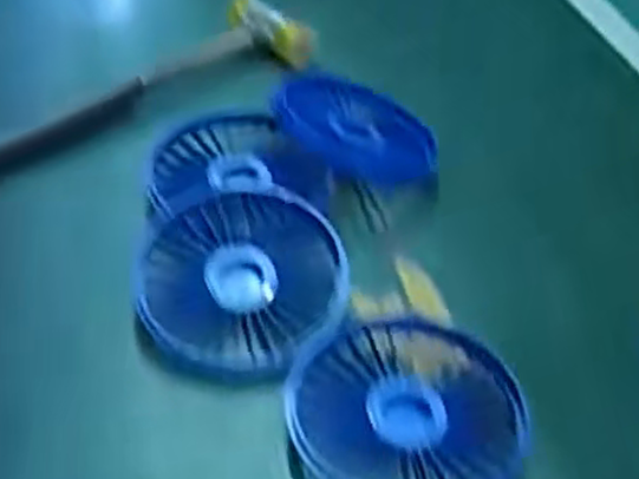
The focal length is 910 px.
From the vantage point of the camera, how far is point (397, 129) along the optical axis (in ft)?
1.548

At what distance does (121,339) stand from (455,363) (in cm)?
13.4

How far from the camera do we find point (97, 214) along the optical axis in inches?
16.22

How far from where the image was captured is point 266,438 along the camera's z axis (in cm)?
33.8

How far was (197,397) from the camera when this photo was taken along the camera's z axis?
347 millimetres

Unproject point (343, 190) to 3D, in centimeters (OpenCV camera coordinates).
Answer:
(1.1, -2.4, 43.5)

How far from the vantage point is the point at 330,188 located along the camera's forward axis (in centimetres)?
43.0

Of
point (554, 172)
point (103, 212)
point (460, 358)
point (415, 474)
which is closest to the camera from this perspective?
point (415, 474)

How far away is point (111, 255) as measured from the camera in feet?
1.285

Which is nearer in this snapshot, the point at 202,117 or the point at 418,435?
the point at 418,435

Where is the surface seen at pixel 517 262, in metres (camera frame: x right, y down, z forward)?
(0.114, 0.013, 0.524)

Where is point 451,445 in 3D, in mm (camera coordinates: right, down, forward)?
(49, 76, 335)

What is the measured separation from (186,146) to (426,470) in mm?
206

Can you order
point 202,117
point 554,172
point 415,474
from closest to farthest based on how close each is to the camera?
point 415,474, point 202,117, point 554,172

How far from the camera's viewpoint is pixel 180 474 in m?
0.316

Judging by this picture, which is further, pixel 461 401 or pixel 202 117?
pixel 202 117

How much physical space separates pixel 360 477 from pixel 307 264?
0.335ft

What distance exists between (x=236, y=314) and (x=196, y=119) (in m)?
0.127

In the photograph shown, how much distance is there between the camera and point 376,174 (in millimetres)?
445

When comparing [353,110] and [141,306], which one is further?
[353,110]

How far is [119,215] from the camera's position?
40.9cm

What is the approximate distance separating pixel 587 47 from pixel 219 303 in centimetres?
27.8
